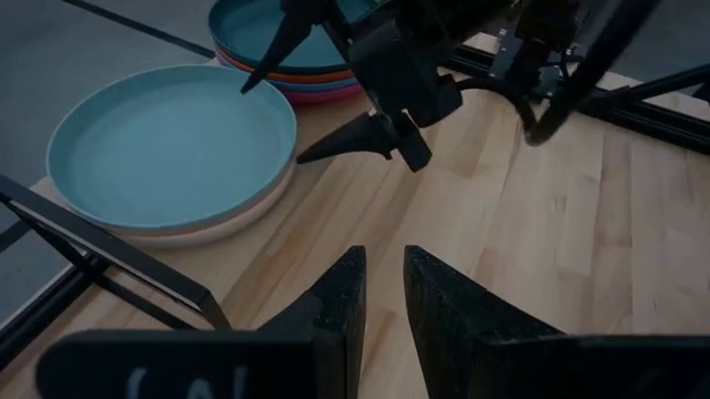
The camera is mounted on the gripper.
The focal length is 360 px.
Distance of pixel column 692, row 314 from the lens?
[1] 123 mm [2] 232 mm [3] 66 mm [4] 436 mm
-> 4
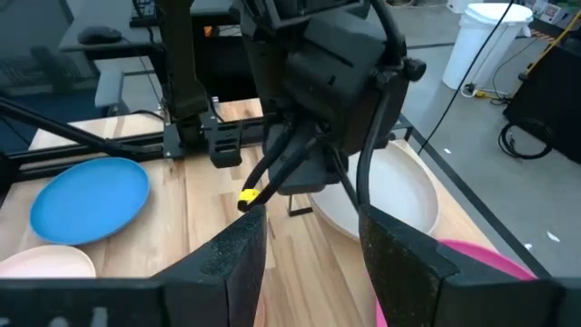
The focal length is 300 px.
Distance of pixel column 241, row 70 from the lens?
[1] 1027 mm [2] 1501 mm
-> 2
